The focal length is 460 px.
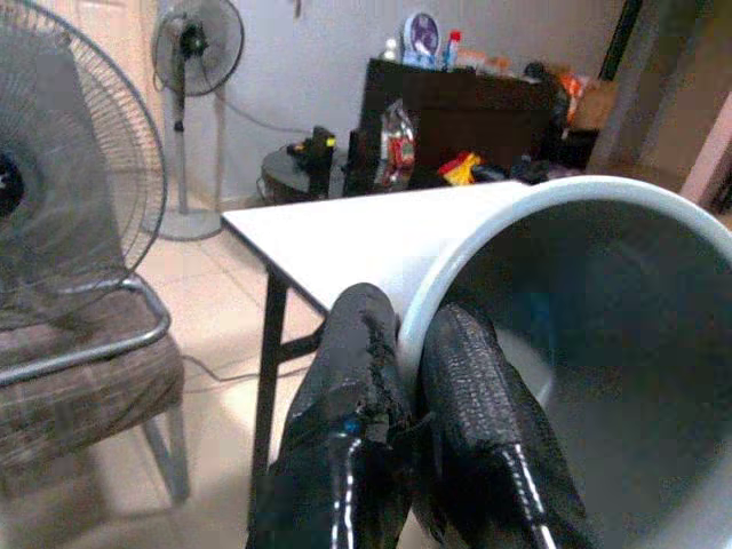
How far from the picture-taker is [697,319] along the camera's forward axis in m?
0.10

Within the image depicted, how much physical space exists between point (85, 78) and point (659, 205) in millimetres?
659

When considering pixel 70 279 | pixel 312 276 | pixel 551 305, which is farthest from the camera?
pixel 70 279

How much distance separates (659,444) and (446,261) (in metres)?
0.08

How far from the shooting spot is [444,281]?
0.249ft

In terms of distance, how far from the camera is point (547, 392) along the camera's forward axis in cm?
14.0

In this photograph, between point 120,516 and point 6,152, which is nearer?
point 6,152

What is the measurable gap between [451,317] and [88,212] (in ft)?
2.17

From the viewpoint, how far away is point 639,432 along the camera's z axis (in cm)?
11.4

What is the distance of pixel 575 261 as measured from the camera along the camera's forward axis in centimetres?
11.8

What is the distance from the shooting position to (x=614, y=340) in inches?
4.82

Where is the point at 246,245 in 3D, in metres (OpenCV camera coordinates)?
(-0.146, -0.032, 0.556)

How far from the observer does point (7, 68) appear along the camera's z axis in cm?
51.4

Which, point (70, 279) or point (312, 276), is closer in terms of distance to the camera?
point (312, 276)

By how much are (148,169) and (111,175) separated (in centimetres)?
4.6

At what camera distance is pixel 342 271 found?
514 mm

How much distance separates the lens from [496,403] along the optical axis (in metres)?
0.06

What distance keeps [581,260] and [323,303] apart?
0.35 m

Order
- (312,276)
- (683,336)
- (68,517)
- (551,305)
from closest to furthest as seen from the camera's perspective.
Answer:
1. (683,336)
2. (551,305)
3. (312,276)
4. (68,517)

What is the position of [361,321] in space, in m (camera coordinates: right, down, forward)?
(-0.001, 0.008, 0.076)

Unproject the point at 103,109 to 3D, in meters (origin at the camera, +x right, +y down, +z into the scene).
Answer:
(-0.332, -0.204, 0.575)

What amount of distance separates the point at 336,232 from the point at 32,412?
0.46m

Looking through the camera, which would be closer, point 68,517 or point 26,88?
point 26,88
